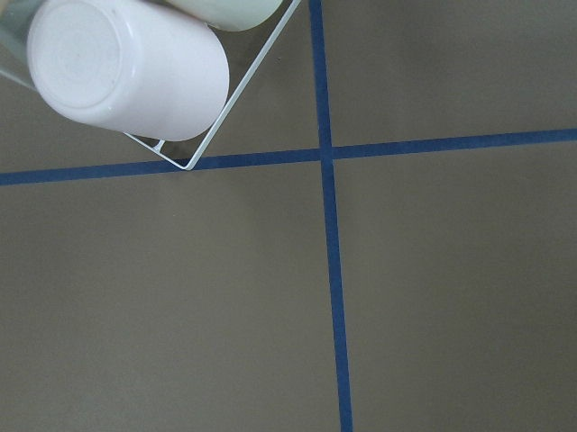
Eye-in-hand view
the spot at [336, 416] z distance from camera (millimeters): 347
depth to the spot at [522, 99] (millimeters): 335
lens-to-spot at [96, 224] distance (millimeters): 344
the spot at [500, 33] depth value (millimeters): 333
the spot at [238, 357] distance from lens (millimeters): 347
